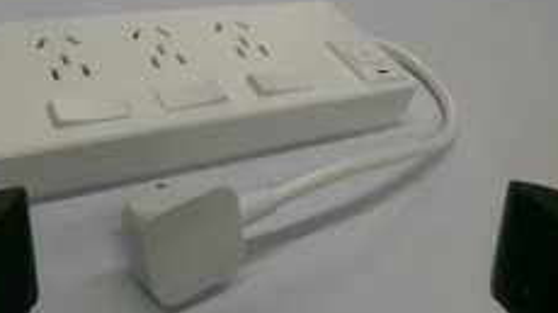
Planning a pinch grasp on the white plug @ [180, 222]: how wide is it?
3.8 cm
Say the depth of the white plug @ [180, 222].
16.2 cm
